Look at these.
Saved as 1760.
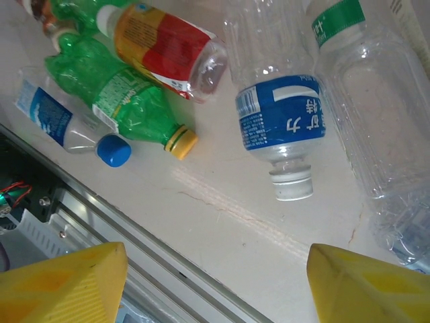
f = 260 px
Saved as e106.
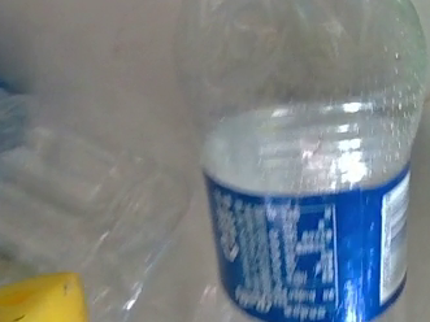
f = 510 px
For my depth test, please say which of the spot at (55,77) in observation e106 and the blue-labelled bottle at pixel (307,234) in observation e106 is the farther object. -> The spot at (55,77) in observation e106.
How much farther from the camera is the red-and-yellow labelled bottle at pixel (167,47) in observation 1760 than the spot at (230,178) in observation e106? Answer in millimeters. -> 87 millimetres.
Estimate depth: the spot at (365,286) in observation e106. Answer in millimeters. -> About 127 millimetres.
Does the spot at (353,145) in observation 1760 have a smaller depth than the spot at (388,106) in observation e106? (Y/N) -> N.
